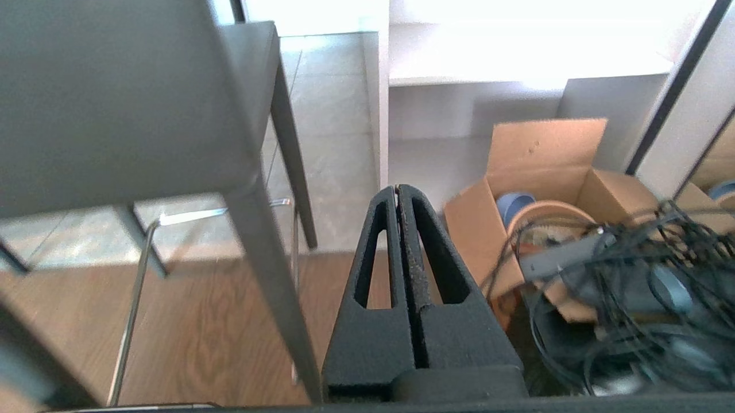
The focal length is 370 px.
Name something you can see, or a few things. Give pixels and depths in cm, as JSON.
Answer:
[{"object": "grey stool", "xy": [127, 103], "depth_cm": 26.6}]

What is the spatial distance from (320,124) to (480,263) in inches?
38.59

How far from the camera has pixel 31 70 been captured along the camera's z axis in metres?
0.241

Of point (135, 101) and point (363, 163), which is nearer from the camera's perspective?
point (135, 101)

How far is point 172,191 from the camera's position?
32.1 centimetres

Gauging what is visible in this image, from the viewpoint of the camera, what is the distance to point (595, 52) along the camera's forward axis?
74.2cm

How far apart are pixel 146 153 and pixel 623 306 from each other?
0.564m

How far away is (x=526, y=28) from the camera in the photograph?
0.861 meters

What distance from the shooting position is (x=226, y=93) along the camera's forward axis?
0.283 m

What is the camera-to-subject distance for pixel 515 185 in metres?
0.869

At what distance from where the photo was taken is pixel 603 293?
1.655 ft

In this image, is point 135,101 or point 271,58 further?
point 271,58

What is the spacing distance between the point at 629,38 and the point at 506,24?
0.263 m

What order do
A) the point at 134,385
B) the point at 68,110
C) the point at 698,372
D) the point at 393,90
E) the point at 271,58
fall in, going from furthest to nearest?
1. the point at 393,90
2. the point at 134,385
3. the point at 271,58
4. the point at 698,372
5. the point at 68,110

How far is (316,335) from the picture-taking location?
2.667ft

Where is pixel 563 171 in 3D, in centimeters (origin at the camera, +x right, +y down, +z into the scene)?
(44.0, -8.5, 84.7)

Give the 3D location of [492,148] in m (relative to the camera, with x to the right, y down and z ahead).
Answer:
(0.261, -0.129, 0.799)

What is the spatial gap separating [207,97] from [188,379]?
0.689 m
